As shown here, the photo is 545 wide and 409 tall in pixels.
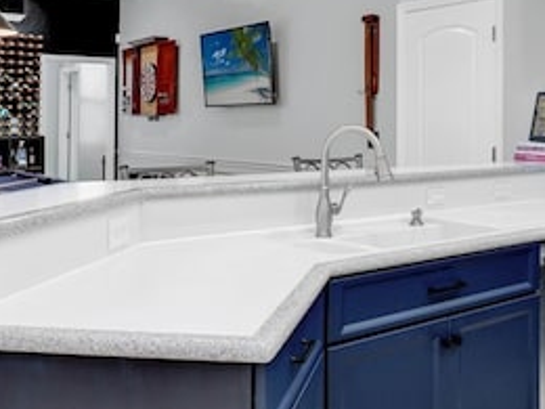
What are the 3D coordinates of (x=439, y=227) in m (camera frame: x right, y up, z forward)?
(0.62, -0.09, 2.62)

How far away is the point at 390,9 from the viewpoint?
16.4 ft

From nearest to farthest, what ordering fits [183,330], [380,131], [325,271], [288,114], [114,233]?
[183,330], [325,271], [114,233], [380,131], [288,114]

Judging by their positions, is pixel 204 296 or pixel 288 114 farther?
pixel 288 114

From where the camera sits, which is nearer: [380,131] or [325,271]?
[325,271]

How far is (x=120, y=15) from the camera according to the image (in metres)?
9.36

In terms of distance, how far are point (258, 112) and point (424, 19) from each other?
2.30m

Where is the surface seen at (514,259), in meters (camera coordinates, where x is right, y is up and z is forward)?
(0.85, -0.19, 2.43)

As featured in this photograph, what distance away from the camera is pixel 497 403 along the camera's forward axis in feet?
7.91

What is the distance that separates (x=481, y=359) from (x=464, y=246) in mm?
395

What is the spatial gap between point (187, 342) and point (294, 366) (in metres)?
0.35

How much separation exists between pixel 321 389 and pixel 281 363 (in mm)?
415

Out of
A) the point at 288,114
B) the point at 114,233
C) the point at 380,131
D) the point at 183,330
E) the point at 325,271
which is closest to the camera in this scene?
the point at 183,330

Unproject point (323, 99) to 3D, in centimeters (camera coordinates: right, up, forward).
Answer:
(43, 86, 582)

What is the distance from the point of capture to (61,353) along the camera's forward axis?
5.12 ft

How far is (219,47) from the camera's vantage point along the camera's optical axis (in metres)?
7.02

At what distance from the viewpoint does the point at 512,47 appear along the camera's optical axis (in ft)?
13.4

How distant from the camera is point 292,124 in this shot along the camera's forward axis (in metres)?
6.22

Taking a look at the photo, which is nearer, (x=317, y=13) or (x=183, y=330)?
(x=183, y=330)

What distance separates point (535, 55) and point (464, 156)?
0.85 meters

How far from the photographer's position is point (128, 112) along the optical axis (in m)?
9.11

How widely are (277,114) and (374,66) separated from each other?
4.65 feet

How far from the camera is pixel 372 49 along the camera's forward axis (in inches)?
204
